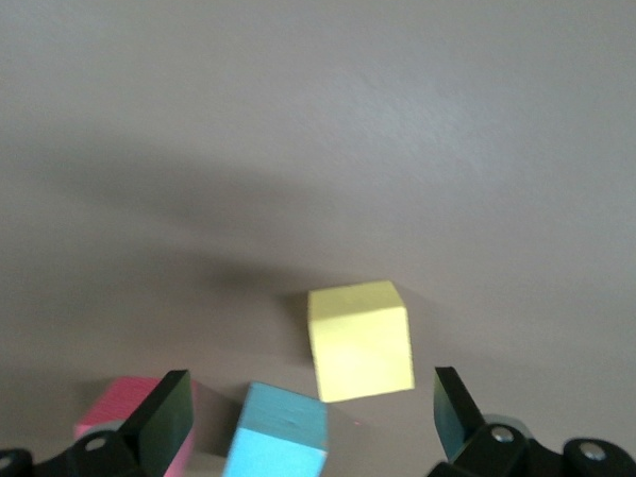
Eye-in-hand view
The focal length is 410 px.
### If a scanner swept across the photo starting from its left edge, which would it reach first, the pink block located at (129, 391) or the light blue block located at (280, 437)?
A. the light blue block B. the pink block
B. the pink block

### To nudge the pink block located at (129, 391) with the gripper, which way should the gripper head, right or left, from the camera's view?
A. right B. left
B. left

### Viewed upside down, would the matte yellow cube located at (357, 323) look lower in the photo than the light blue block located at (280, 437)?
A. yes B. no
A. yes

